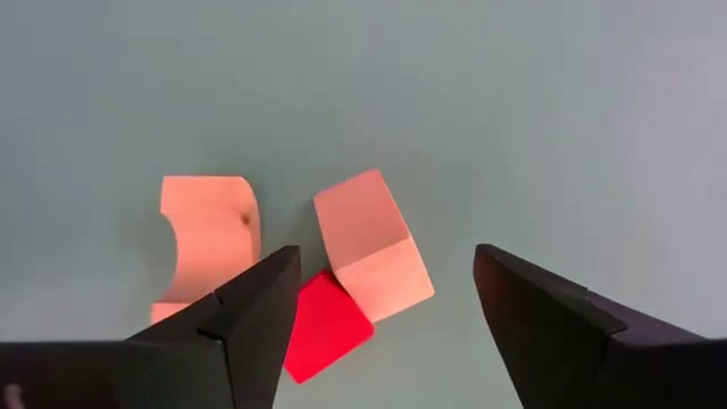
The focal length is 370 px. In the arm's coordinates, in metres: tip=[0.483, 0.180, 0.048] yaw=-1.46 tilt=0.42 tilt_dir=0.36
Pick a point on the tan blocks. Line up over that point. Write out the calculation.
Tan blocks: at (372, 243)
Where the gripper would land: (397, 258)
Gap right in the picture ≈ -0.009 m
Gap up in the picture ≈ 0.005 m
Picture right, in the arm's axes = (cos(yaw), sin(yaw)) = (cos(-1.46), sin(-1.46)) = (0.111, -0.994)
Picture up, in the arm's axes = (-sin(yaw), cos(yaw)) = (0.994, 0.111)
Move = gap right × picture right + gap up × picture up = -0.009 × (0.111, -0.994) + 0.005 × (0.994, 0.111) = (0.004, 0.010) m
New position = tip + move = (0.483, 0.180) + (0.004, 0.010) = (0.487, 0.190) m
Length of the move = √(0.004² + 0.010²) = 0.011 m
Lined up before moving (within 0.02 m)? 0.011 < 0.02, so yes
